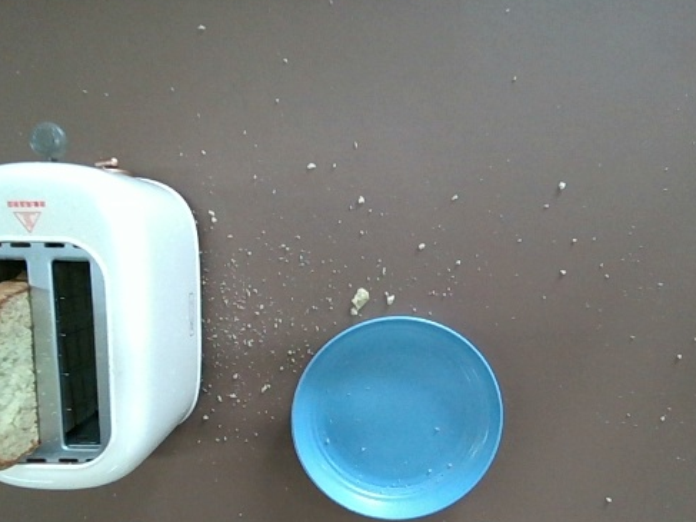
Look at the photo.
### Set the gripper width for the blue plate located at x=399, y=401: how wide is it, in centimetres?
19.7 cm

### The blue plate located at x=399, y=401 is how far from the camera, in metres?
0.536 m

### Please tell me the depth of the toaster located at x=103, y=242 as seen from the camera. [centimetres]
35.3 cm

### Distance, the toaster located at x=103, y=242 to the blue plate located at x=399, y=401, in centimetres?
30.3 cm

